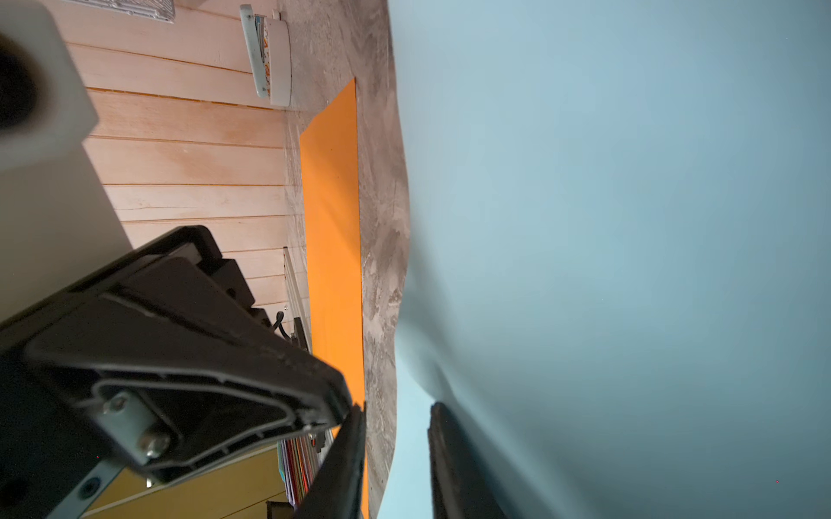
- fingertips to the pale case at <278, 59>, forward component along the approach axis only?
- Roughly 13.6 inches ahead of the tips.
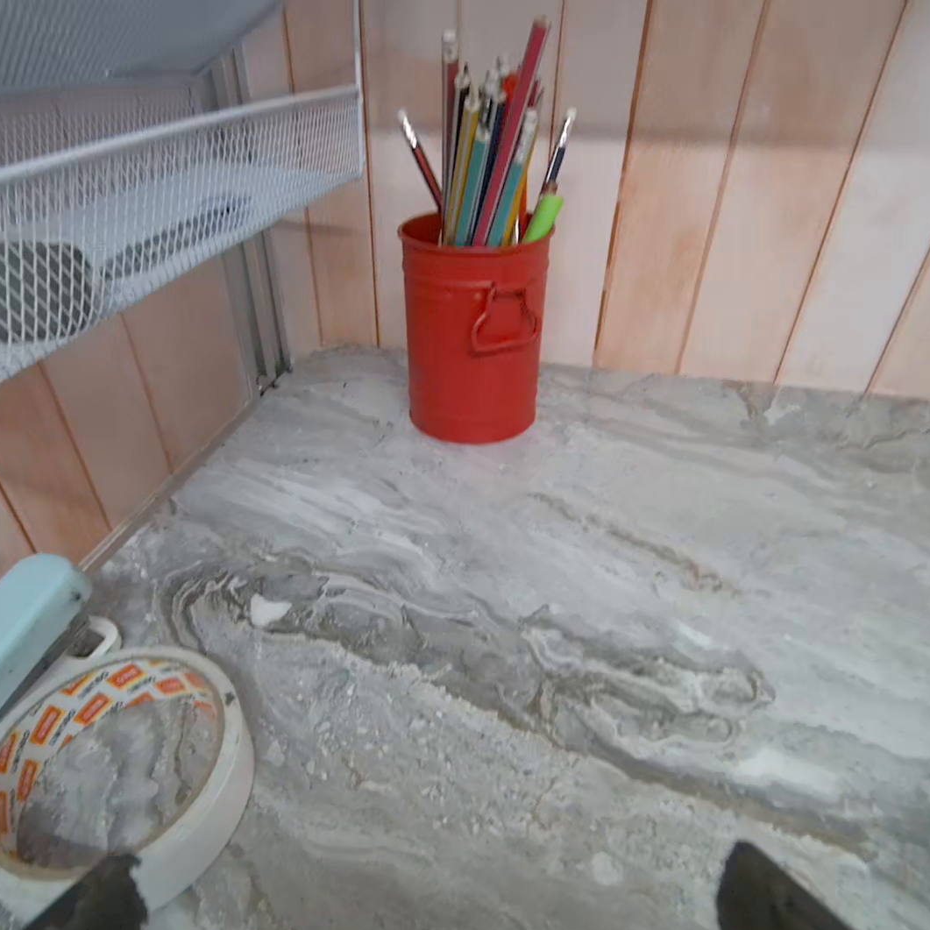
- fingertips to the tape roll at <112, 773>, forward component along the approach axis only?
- Roughly 3.8 inches ahead of the tips.
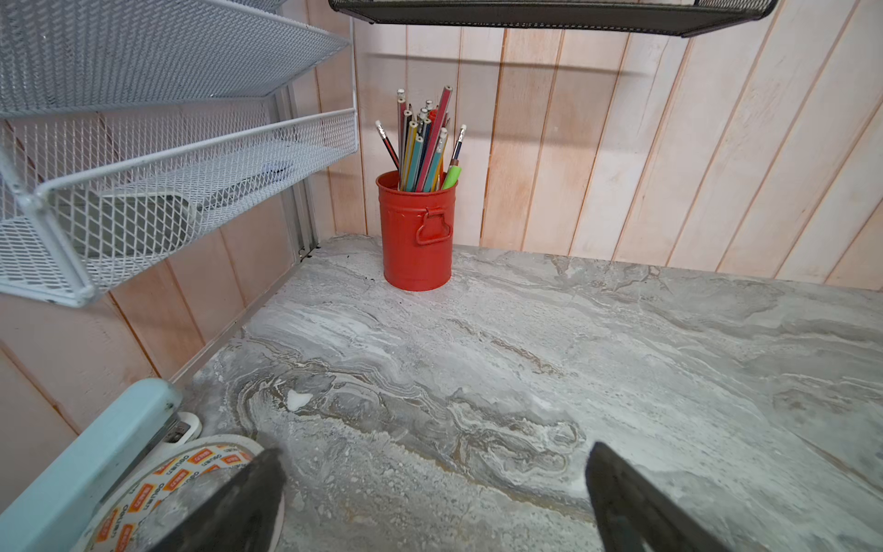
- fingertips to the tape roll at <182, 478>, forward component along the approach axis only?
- Roughly 2.3 inches ahead of the tips.
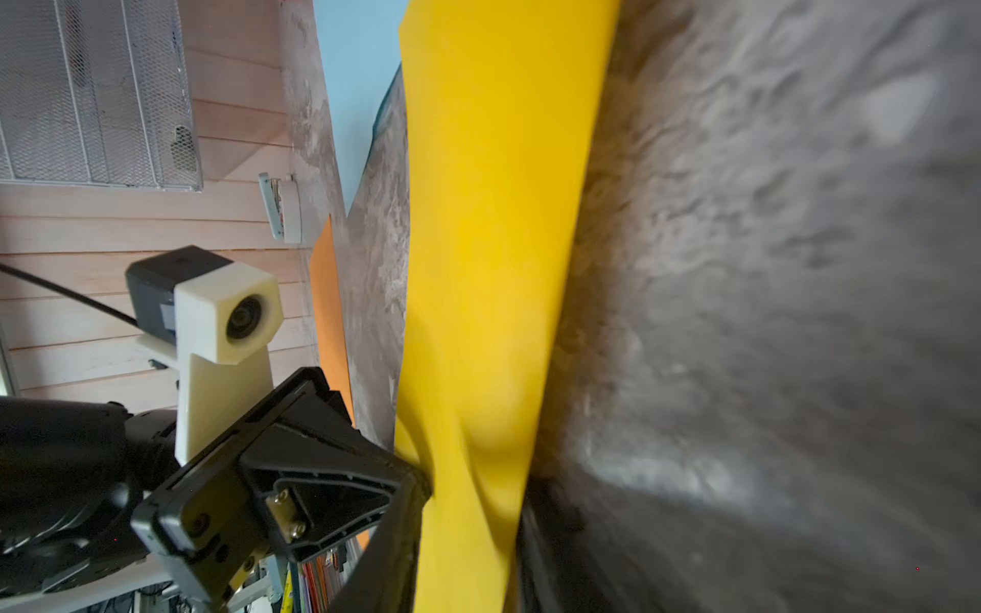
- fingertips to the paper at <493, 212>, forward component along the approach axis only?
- Roughly 0.9 inches ahead of the tips.
